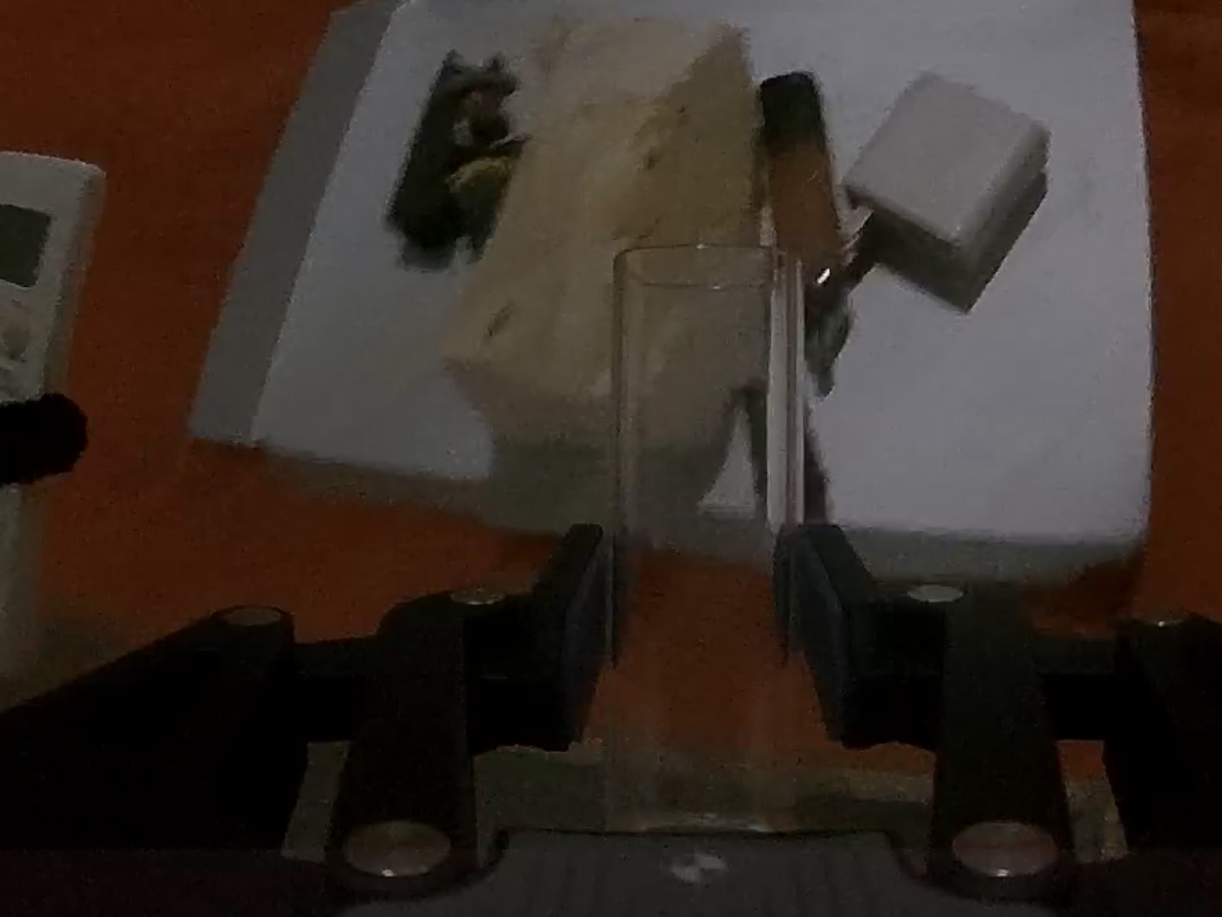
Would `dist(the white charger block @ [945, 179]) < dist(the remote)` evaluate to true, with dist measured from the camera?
No
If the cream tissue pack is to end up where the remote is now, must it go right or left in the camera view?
Left
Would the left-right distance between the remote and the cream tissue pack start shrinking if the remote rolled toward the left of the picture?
No
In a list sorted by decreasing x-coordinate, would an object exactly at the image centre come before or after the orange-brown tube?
After
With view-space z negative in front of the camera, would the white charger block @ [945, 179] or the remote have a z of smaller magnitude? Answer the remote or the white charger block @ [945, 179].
The remote
